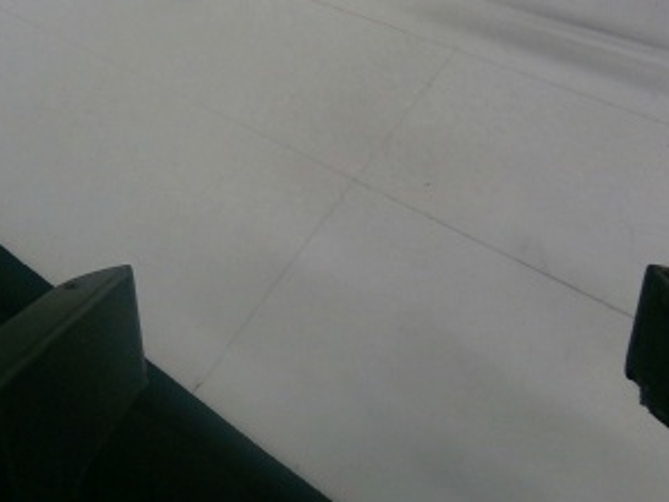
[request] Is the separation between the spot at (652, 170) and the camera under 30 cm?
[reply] Yes.
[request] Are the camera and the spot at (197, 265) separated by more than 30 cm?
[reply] No.
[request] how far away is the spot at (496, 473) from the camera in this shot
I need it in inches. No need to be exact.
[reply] 6 in.
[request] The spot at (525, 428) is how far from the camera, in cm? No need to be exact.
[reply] 16 cm.
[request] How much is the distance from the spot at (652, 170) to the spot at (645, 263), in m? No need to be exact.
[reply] 0.04 m.
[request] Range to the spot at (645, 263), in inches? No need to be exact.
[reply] 7 in.
